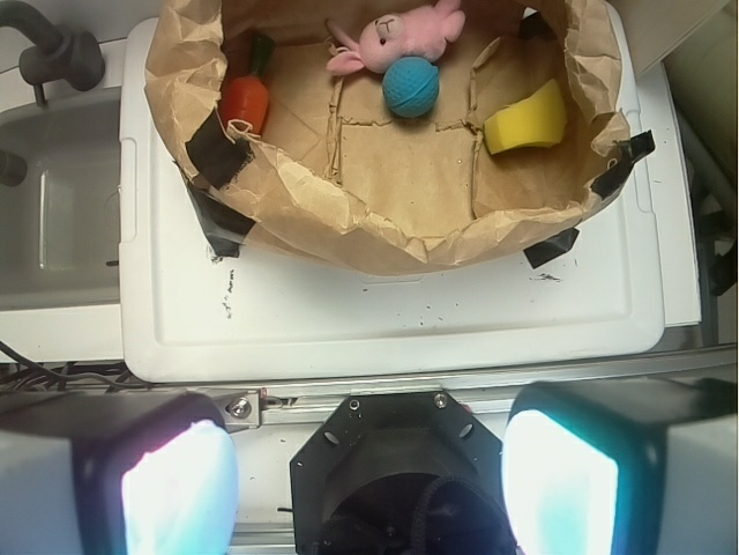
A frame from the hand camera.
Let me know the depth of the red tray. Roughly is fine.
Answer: Not visible.
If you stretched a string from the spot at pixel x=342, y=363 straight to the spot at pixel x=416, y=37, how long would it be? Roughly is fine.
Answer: 24 centimetres.
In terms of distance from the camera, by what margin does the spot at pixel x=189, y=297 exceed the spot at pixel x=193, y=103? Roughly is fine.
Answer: 11 centimetres.
